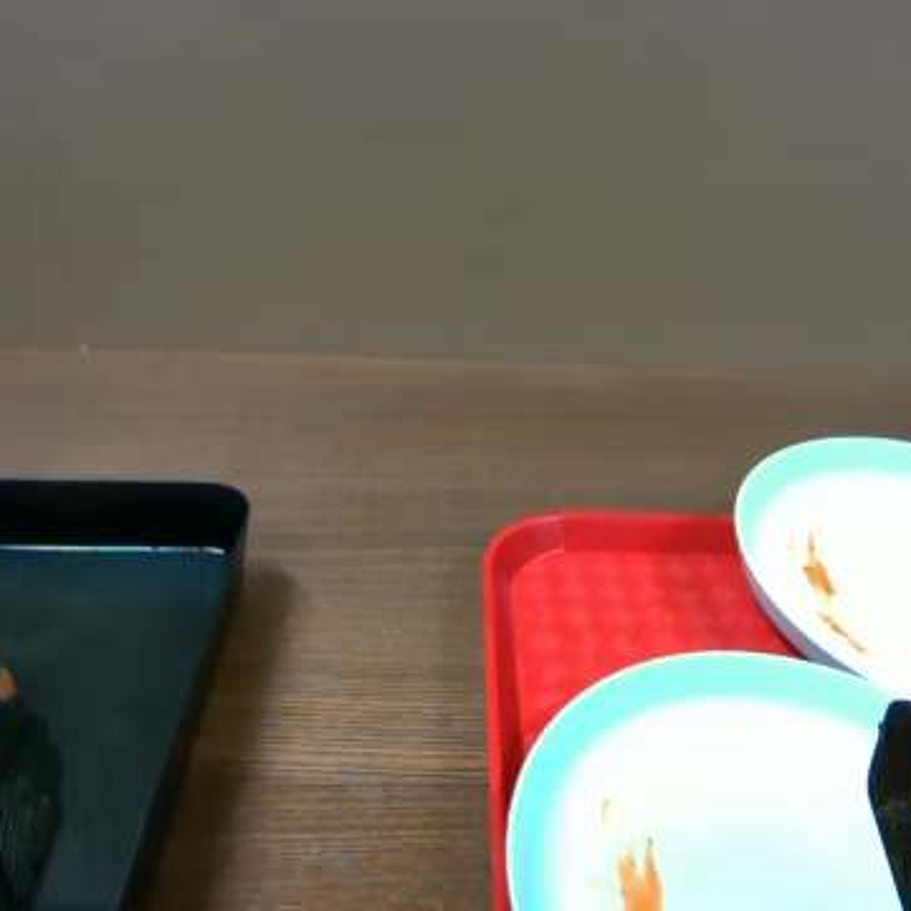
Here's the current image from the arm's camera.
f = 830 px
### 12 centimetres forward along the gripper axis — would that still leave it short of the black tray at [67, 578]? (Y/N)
Y

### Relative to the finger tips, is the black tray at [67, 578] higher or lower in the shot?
higher

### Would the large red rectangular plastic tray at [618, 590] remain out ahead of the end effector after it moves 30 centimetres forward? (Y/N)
N

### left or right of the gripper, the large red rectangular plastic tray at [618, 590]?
right

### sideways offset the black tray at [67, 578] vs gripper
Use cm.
left by 18.1

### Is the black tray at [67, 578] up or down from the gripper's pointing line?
down

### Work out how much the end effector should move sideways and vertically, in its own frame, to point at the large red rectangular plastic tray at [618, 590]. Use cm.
right by 7.2 and down by 15.4

